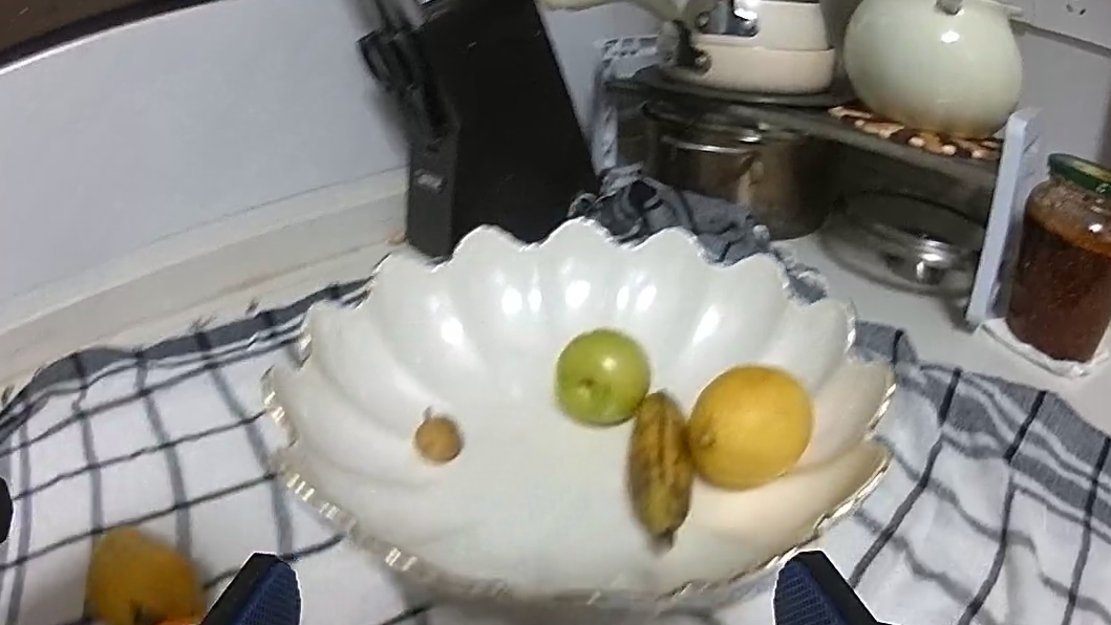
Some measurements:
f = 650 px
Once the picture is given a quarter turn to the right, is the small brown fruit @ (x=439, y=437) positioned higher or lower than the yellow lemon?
Higher.
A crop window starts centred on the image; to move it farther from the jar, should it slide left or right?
Left.
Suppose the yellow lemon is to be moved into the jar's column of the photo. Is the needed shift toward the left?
No.
